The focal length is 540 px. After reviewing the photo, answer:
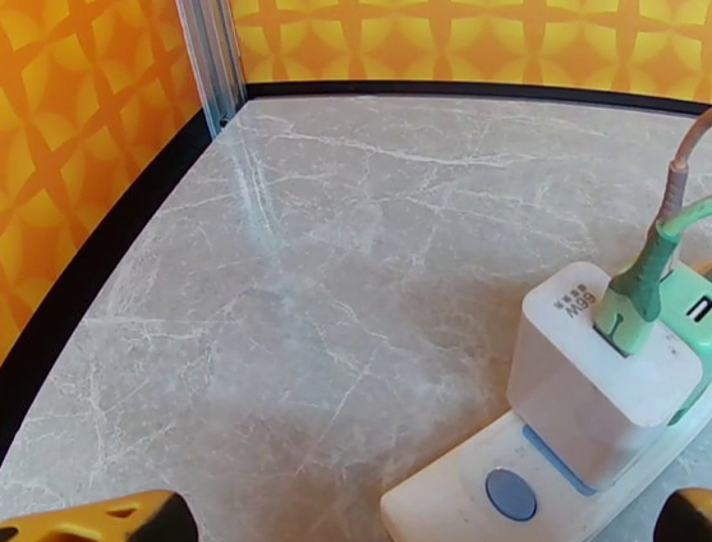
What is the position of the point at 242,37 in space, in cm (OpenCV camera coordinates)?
(-10.7, -20.8, 44.6)

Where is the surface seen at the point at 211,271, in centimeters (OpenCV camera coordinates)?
(-7.9, 0.1, 28.8)

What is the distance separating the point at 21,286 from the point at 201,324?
0.439 feet

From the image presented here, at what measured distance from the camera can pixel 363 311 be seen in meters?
0.252

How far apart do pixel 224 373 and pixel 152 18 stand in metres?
0.300

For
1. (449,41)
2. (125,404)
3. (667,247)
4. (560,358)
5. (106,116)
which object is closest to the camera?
(667,247)

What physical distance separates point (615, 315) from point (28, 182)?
1.046ft

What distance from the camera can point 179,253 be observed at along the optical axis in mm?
305

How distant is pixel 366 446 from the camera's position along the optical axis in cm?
20.2

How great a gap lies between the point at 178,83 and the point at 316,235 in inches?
9.16

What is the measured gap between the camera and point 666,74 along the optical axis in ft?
1.187

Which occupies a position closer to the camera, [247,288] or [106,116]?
[247,288]

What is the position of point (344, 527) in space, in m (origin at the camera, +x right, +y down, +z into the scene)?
(-0.006, 0.092, 0.178)

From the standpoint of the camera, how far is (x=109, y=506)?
83 mm

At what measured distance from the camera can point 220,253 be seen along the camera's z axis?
0.298 meters

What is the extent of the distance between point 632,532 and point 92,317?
281 mm

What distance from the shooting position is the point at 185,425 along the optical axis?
0.719 ft

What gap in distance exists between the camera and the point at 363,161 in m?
0.345

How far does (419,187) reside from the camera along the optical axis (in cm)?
31.6

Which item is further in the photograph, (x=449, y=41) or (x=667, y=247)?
(x=449, y=41)

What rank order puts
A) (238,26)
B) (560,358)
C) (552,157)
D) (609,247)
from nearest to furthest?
(560,358)
(609,247)
(552,157)
(238,26)

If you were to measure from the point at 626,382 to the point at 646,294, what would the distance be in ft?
0.073
